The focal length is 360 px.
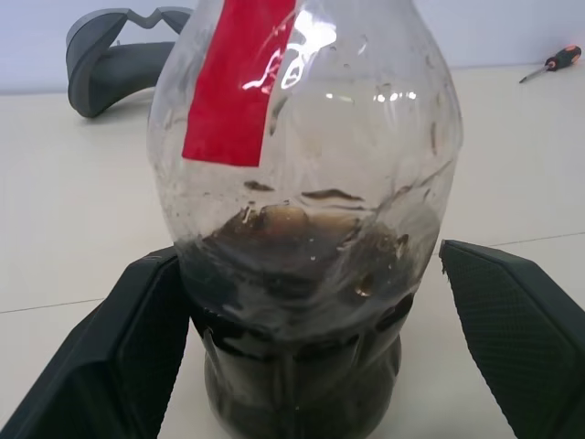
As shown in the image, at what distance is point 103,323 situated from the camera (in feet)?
0.199

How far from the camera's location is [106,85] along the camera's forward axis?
0.324 meters

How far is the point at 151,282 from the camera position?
7.0 cm

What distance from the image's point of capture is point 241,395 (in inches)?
3.34

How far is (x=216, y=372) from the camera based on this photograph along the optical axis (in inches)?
3.58

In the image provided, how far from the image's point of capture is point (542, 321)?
0.203 feet

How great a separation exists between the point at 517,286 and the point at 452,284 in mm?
26

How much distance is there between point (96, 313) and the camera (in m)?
0.063

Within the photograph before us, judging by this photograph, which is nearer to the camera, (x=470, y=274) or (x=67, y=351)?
(x=67, y=351)

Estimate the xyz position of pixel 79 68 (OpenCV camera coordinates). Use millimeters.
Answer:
(-188, -136, 314)

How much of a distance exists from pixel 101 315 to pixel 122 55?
33.4 cm

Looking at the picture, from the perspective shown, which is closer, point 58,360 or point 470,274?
point 58,360

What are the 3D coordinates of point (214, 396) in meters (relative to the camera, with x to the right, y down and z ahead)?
(-0.022, 0.049, 0.100)

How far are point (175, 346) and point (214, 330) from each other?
1.2cm

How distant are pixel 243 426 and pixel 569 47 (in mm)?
645

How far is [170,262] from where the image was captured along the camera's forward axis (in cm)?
7.7
